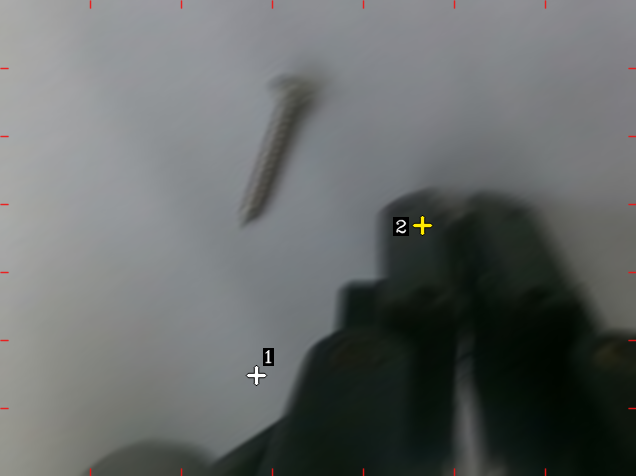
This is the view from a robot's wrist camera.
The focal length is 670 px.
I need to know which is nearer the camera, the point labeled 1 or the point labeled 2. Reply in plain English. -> The nearer to the camera, of the point labeled 1 and the point labeled 2, is the point labeled 2.
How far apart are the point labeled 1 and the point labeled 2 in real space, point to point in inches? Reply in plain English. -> The Euclidean distance from the point labeled 1 to the point labeled 2 measures 2.1 in.
